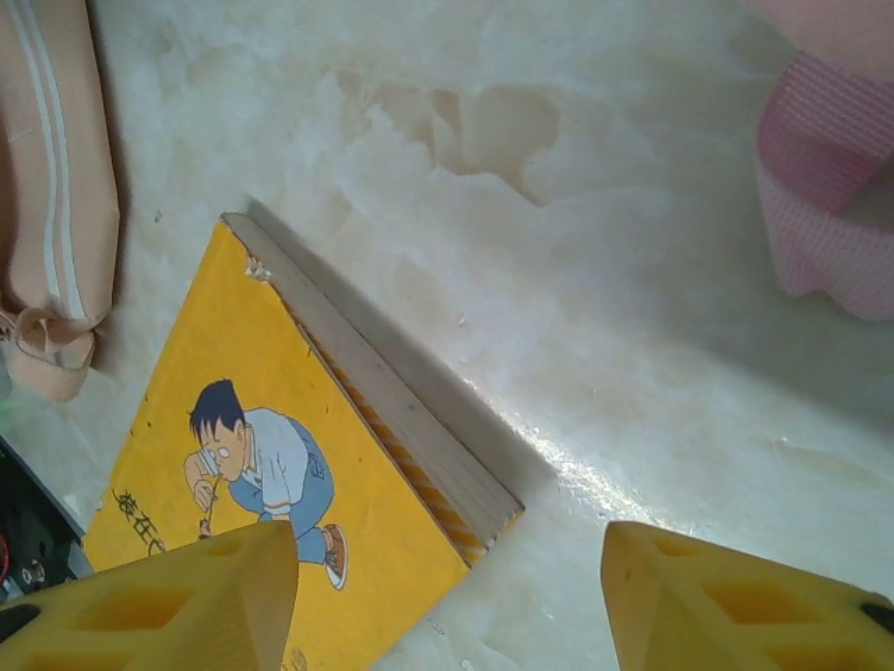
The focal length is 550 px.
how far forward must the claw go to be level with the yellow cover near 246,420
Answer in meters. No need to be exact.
0.10 m
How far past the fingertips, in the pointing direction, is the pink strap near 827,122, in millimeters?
43 mm
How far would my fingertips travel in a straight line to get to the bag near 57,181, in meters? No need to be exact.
0.25 m
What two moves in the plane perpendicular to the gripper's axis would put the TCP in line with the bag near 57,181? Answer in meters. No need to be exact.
0.17 m to the left and 0.03 m up
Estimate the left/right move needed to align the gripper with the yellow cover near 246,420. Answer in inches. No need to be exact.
3 in to the left
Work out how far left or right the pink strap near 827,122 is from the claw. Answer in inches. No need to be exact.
3 in to the right
